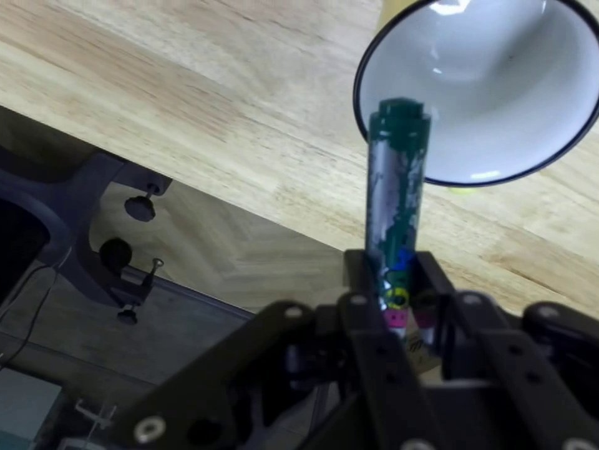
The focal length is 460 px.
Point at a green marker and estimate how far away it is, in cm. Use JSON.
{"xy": [396, 182], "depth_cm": 14.0}
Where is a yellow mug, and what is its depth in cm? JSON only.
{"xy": [508, 112], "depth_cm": 22.8}
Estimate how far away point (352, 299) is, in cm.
12.7
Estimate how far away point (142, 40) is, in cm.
29.7
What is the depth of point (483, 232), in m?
0.372
